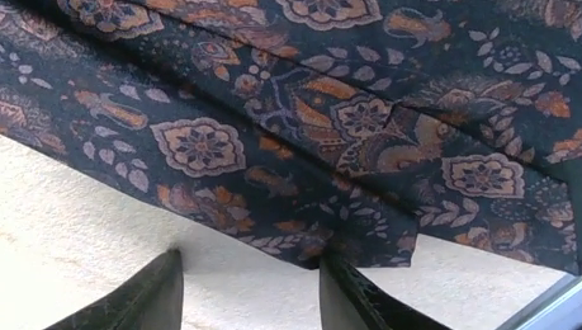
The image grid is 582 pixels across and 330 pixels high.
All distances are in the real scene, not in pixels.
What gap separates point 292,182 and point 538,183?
0.179ft

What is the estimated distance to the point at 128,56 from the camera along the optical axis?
0.10m

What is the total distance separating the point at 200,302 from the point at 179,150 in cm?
6.9

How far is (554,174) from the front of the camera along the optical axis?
12.8 centimetres

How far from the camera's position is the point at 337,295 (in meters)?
0.11

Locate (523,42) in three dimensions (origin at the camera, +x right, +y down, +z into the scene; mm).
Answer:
(43, -23, 104)

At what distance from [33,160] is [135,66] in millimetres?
42

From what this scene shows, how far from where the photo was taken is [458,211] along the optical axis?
0.13 metres

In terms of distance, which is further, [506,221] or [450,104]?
[506,221]

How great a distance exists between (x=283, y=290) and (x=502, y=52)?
93 millimetres

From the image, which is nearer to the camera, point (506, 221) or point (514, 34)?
point (514, 34)

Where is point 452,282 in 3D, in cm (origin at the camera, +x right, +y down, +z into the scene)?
(4.6, 3.4, 16.5)

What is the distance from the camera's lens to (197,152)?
11.5cm

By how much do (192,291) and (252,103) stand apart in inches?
2.99

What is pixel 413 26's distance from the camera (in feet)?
0.32

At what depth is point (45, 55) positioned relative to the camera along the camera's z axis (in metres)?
0.10

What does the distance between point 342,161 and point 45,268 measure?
0.09 meters

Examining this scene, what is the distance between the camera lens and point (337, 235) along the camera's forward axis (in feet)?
0.44

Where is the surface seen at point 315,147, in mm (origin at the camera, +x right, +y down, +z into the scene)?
(5, -4, 118)

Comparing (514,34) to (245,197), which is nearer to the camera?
(514,34)

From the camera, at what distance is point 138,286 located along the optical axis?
11.0 centimetres
